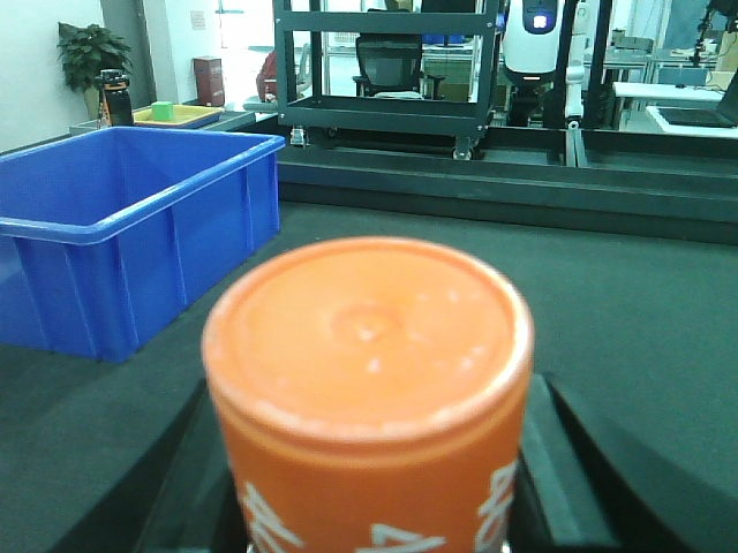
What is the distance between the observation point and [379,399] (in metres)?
0.077

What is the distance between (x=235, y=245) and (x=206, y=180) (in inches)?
5.75

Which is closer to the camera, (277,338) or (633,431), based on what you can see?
(277,338)

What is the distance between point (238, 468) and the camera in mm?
85

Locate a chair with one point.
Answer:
(386, 65)

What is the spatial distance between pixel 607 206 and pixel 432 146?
38.95 inches

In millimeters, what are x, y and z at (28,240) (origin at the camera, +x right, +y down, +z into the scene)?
(-357, -18, 606)

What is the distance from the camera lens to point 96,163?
993 mm

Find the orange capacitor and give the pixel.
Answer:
[367, 379]

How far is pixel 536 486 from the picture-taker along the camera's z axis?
0.084m

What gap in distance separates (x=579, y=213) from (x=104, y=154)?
0.841 metres

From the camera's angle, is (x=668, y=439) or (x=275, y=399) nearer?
(x=275, y=399)

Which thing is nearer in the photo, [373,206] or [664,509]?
[664,509]

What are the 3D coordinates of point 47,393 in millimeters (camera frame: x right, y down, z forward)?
(-341, 145, 614)

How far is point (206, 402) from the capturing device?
101 mm

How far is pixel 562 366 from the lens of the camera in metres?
0.650

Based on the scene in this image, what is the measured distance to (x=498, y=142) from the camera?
1962mm

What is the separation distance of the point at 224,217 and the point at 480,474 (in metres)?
0.791

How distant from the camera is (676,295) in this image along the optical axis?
2.621ft
